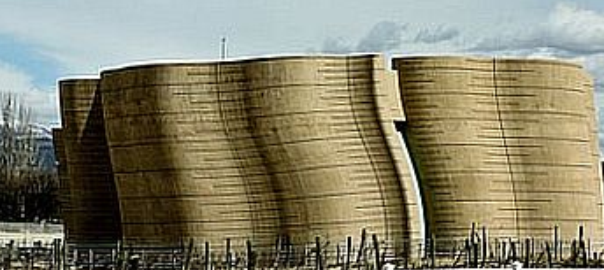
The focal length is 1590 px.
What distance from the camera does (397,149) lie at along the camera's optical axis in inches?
2468

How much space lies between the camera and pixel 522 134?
213 ft

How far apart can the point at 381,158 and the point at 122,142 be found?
10715 mm

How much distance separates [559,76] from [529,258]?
15.6 m

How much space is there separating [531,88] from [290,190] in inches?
446

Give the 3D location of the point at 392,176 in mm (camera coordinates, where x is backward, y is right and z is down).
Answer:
(-62256, 3537, 1614)

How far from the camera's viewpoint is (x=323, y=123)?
6101cm

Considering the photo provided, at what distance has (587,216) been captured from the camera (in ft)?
217

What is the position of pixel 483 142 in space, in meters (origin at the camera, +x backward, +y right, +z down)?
(-64.79, 7.40, 0.32)

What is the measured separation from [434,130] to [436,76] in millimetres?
2231

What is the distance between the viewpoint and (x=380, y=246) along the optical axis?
60.3 meters

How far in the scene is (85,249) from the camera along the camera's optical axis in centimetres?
6572

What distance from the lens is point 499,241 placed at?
62930 mm

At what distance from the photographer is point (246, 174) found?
62179 mm

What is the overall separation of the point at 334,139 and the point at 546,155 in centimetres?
968

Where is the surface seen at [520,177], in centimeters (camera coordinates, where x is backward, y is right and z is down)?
(-6483, 891, 175)

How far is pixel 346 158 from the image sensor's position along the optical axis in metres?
61.4

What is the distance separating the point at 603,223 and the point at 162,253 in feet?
63.6
